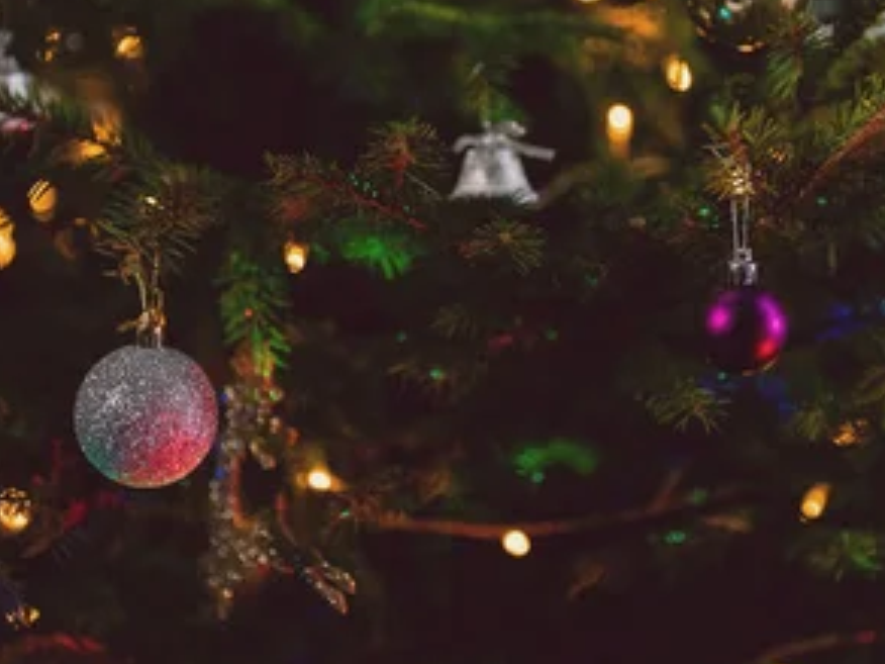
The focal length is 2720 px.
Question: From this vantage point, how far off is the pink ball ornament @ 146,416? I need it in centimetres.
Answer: 115.2 cm, roughly.

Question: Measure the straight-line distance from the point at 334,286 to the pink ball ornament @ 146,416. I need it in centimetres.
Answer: My estimate is 25.5 cm.

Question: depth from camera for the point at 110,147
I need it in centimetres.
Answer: Looks like 115.7 cm.

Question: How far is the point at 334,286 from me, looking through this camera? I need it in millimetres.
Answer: The camera is 1393 mm from the point at 334,286.

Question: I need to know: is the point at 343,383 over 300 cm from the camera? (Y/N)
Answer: N

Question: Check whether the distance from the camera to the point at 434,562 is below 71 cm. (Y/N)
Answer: N

